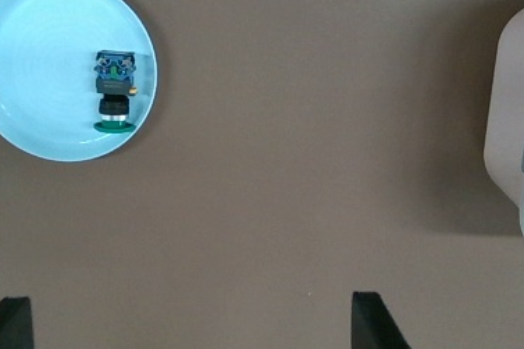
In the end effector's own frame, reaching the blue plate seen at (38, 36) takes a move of 0.181 m left, 0.091 m up and 0.379 m forward.
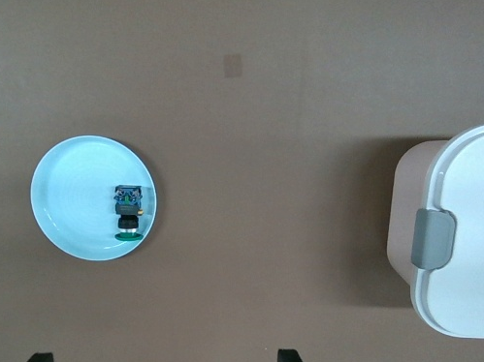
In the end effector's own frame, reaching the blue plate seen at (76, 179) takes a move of 0.162 m left, 0.080 m up and 0.400 m forward.
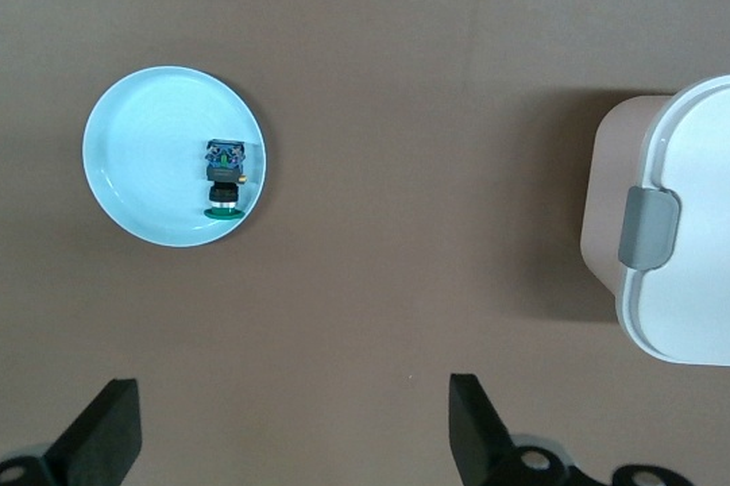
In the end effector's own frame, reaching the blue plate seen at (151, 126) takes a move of 0.174 m left, 0.091 m up and 0.381 m forward.
